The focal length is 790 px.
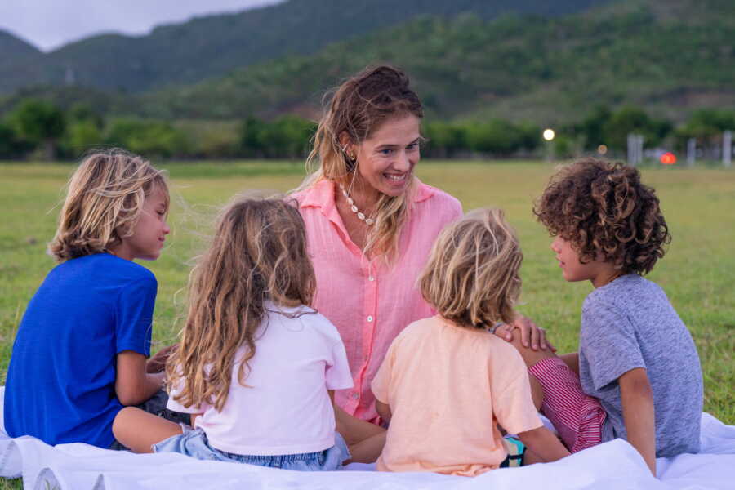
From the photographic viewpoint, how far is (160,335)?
19.2 ft

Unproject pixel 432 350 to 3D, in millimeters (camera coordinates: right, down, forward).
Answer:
(229, 374, 2795)

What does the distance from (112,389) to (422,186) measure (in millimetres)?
1720

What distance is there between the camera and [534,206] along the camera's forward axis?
11.4 ft

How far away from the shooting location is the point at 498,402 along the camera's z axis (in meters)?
2.72

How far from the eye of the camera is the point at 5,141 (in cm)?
7288

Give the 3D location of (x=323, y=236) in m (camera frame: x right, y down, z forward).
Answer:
(-0.21, -0.04, 3.80)

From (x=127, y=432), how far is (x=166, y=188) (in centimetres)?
102

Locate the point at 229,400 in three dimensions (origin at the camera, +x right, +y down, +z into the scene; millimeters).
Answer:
(-477, 537, 2729)

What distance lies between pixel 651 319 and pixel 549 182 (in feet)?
2.46

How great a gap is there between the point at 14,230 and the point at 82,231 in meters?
10.6

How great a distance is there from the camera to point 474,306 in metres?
2.70

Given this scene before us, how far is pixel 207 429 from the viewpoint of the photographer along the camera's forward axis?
2814mm

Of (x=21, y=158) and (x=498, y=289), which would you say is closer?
(x=498, y=289)

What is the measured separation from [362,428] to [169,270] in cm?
650

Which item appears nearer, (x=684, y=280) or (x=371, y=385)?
(x=371, y=385)

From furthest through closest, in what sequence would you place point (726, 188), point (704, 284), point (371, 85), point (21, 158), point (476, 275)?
point (21, 158), point (726, 188), point (704, 284), point (371, 85), point (476, 275)

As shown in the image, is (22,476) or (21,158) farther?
(21,158)

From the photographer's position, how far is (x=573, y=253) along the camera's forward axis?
3205 millimetres

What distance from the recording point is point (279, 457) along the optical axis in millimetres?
2811

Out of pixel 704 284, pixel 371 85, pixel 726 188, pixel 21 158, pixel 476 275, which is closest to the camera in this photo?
pixel 476 275

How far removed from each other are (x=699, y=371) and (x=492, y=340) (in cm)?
98

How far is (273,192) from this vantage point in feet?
10.4
